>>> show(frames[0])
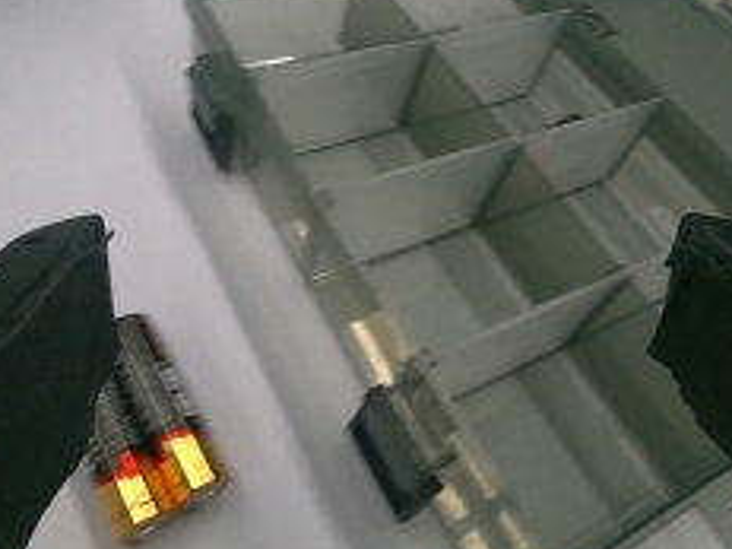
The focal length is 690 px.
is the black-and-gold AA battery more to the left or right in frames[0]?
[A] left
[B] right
A

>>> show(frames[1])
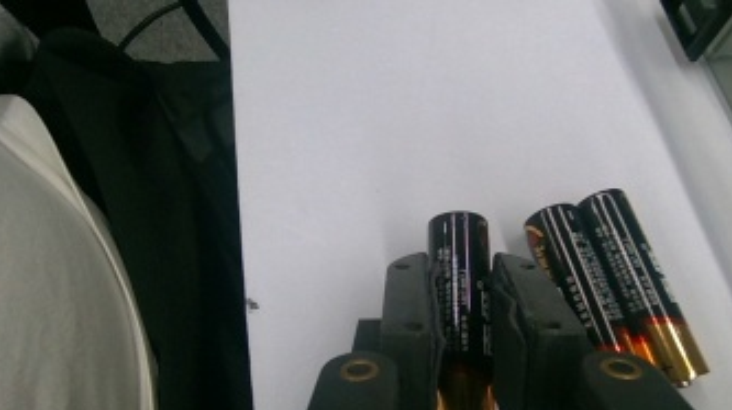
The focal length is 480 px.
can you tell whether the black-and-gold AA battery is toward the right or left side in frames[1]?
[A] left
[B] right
B

